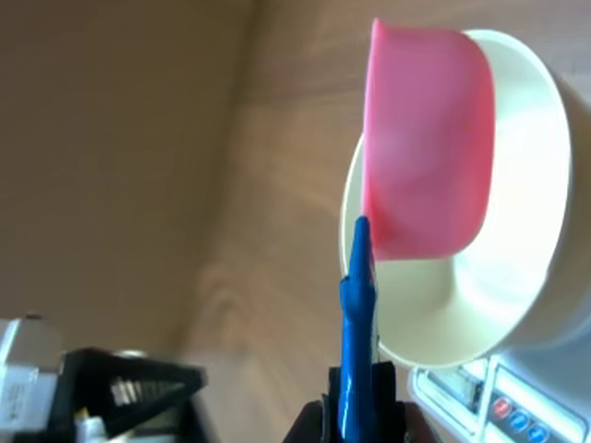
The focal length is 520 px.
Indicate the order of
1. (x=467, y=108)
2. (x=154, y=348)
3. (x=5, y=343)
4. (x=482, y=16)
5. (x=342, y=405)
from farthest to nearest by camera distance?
(x=154, y=348)
(x=482, y=16)
(x=5, y=343)
(x=467, y=108)
(x=342, y=405)

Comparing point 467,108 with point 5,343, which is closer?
point 467,108

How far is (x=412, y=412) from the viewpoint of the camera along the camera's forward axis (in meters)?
0.083

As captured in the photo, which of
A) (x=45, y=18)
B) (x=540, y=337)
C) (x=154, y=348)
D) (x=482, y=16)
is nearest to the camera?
(x=540, y=337)

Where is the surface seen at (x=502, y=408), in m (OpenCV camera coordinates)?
(0.123, 0.111, 0.288)

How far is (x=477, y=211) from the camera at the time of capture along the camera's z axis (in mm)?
133

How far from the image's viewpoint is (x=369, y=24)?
1.796 feet

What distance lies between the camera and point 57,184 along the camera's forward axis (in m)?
0.916

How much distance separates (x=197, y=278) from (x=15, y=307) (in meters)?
0.303

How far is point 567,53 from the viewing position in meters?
0.307

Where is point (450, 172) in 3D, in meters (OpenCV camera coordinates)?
(0.041, -0.013, 0.131)

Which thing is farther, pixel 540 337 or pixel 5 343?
pixel 5 343

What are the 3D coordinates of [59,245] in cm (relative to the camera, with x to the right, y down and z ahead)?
(-39.8, 4.2, 94.0)

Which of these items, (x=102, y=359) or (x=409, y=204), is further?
(x=102, y=359)

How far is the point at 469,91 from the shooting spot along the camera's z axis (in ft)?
0.428

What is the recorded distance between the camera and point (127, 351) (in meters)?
1.035

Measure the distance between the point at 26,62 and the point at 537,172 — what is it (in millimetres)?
834

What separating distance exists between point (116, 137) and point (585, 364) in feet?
2.780

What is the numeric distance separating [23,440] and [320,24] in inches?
22.08

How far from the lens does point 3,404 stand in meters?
0.251

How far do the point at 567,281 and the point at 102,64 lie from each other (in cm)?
86.3

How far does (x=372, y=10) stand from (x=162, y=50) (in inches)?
19.17

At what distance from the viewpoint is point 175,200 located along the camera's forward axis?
0.987m
